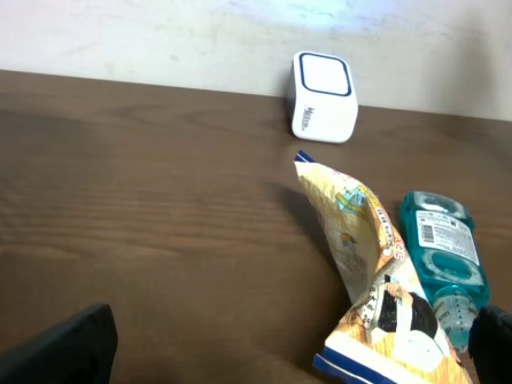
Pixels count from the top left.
<question>Distance the end effector must still advance to draw even with the small white box-shaped scanner near (323, 98)? Roughly is fine. Spell it out.</question>
<answer>forty-three centimetres</answer>
<question>Across and up/down, how far is the yellow snack bag near (388, 353) from where the TCP is pointing? Roughly is fine. Spell it out.</question>
<answer>right five centimetres, down nine centimetres</answer>
<question>Is the separation between the teal bottle near (437, 222) and the tool tip below 70 centimetres? (yes/no)</question>
<answer>yes</answer>
<question>The small white box-shaped scanner near (323, 98), left of the hand or right of it?</question>
<answer>right</answer>
<question>how far forward along the approach axis is the yellow snack bag near (388, 353) relative to the finger tips
Roughly is fine. Spell it out.</question>
<answer>seven centimetres</answer>
